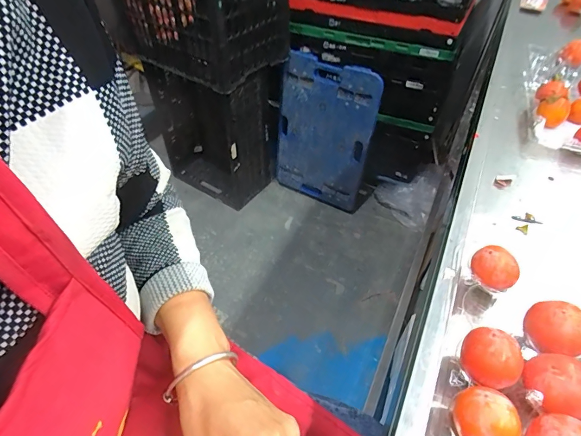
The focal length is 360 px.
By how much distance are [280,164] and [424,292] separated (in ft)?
2.524

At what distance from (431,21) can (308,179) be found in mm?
708

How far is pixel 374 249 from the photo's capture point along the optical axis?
1419 mm

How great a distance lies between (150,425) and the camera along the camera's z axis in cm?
31.8

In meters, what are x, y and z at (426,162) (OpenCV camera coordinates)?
(0.590, -0.241, 1.574)

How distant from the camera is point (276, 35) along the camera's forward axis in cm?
112.0

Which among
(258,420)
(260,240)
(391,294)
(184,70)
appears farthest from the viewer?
(260,240)

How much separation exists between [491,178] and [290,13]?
1.006 meters

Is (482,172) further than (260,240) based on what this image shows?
No

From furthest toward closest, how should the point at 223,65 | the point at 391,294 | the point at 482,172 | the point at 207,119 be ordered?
1. the point at 207,119
2. the point at 391,294
3. the point at 223,65
4. the point at 482,172

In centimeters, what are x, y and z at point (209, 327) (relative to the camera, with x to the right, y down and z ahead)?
(-7.0, 9.6, 31.7)

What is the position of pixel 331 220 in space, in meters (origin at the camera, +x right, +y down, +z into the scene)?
(0.174, 0.009, 1.540)

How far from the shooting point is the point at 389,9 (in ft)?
3.514

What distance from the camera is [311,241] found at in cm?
144.8

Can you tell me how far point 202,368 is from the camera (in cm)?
28.2

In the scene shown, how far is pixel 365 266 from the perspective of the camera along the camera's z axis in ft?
4.440

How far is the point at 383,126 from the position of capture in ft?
4.378

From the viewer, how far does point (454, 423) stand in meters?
0.245

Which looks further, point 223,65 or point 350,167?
point 350,167

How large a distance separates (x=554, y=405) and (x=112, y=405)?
0.997 feet

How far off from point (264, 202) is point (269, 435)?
4.367 ft

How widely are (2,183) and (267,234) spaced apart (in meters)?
1.311
